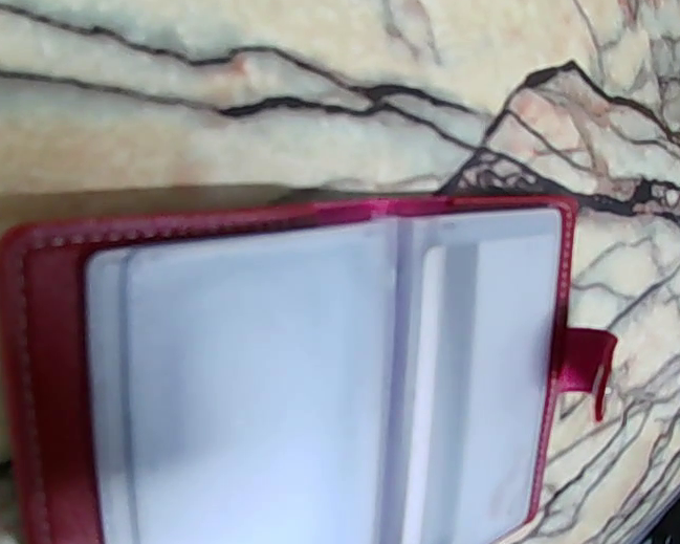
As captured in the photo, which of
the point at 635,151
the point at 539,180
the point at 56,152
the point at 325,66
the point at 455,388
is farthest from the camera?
the point at 635,151

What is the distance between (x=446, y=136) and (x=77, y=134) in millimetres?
87

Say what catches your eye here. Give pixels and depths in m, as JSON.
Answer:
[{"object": "card holder", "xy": [58, 421], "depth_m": 0.098}]

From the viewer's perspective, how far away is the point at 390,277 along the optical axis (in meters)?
0.14

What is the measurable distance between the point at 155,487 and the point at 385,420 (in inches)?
2.12

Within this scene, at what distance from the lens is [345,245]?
0.13 metres

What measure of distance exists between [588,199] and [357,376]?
0.11 meters

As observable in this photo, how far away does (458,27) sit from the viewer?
15.6 cm

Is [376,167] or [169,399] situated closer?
[169,399]

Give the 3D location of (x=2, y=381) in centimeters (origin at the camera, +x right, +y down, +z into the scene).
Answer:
(-5.2, 1.7, 9.8)

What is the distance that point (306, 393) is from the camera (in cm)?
12.9

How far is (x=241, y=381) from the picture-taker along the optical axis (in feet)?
0.39

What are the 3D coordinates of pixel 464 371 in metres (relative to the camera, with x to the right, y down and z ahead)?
(0.029, 0.023, 0.161)

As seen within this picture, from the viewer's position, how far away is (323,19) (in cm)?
12.9

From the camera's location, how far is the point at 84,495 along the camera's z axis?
0.10 metres

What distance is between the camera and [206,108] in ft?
0.38

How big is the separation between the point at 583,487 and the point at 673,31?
18.5 centimetres

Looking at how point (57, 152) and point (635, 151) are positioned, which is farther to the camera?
point (635, 151)
